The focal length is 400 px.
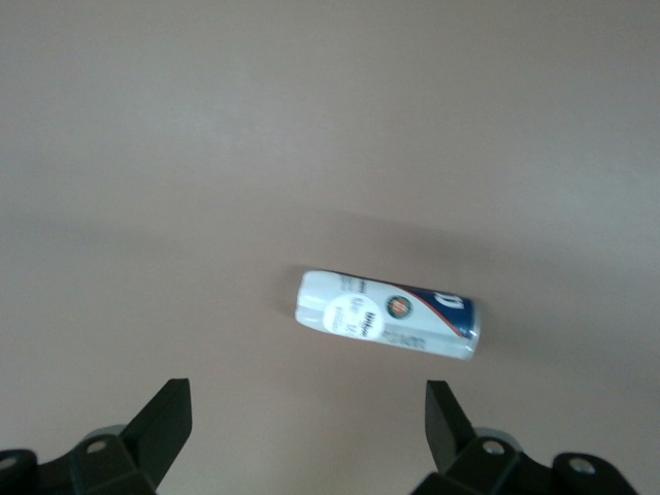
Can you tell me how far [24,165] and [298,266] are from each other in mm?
398

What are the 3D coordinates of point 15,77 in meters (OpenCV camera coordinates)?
(-0.414, -0.227, 0.518)

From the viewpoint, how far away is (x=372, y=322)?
47.2 centimetres

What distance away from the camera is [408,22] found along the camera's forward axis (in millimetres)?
474

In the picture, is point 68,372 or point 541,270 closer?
point 541,270

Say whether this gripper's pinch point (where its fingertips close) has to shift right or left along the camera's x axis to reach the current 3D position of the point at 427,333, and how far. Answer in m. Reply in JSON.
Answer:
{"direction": "right", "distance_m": 0.122}

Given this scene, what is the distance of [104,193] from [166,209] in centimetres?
8.9

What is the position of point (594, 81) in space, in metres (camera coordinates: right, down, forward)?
(0.311, -0.203, 0.472)

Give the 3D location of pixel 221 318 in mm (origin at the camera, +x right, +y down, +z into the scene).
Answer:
(-157, 93, 558)

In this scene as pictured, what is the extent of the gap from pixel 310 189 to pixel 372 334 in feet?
0.655

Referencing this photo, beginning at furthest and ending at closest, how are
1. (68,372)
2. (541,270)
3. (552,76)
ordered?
(68,372)
(541,270)
(552,76)

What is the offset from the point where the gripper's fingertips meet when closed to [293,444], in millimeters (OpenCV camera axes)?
(-48, 222, 422)

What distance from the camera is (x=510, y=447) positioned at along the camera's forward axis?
0.105 metres

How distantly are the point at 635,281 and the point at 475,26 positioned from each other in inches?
14.91

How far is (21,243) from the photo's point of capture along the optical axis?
559 mm

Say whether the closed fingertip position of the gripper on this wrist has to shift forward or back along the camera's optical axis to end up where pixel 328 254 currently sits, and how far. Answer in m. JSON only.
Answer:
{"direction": "forward", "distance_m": 0.368}

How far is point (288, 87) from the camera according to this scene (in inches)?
19.58

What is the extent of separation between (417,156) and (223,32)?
28.5 centimetres

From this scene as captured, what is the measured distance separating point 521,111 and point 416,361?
0.348 metres

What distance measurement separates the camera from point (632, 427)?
0.545m

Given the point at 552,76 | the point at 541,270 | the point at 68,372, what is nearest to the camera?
the point at 552,76

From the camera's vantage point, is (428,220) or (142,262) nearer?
(428,220)

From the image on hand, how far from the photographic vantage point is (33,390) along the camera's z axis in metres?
0.600

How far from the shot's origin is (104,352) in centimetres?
58.1

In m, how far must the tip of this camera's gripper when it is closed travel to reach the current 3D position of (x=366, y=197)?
0.379

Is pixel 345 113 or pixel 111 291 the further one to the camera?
pixel 111 291

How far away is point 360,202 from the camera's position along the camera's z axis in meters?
0.517
